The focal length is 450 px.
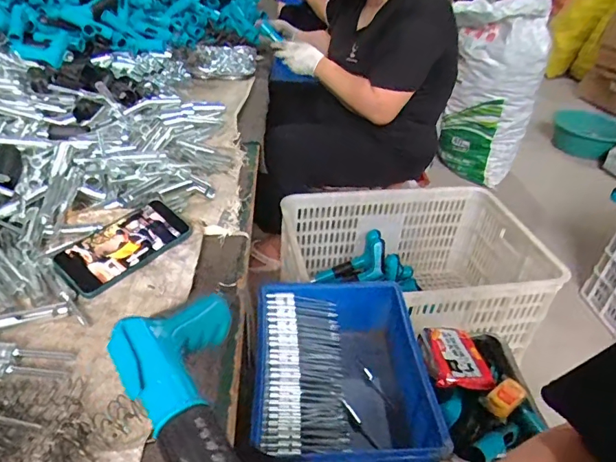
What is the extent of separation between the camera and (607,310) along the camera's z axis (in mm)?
1354

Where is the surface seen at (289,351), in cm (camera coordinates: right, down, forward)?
(-3.3, 21.1, 78.6)

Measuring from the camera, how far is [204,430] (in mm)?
247

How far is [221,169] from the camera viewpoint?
771mm

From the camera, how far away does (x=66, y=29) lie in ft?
3.486

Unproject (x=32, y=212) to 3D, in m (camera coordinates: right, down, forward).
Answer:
(-0.374, -0.025, 0.602)

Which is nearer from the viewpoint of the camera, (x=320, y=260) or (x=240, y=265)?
(x=240, y=265)

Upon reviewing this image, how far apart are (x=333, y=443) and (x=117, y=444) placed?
0.412 m

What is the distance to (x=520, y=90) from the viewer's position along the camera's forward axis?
1716mm

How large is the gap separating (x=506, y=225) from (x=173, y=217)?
3.101 feet

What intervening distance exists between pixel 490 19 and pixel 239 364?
1.694 meters

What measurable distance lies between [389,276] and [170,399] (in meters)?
1.027

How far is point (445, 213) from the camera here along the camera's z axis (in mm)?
1358

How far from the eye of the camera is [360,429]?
73.3 cm

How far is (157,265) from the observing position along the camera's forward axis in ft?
1.862

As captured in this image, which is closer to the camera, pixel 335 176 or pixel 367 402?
pixel 367 402

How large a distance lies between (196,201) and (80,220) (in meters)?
0.163

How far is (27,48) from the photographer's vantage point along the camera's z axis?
3.420 feet

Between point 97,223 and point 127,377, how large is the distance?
393mm

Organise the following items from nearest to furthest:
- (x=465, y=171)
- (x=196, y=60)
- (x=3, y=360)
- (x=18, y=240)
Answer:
(x=3, y=360) < (x=18, y=240) < (x=196, y=60) < (x=465, y=171)

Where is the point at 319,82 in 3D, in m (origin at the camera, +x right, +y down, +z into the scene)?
(0.030, -0.399, 1.214)

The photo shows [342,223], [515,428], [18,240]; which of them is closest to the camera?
[18,240]
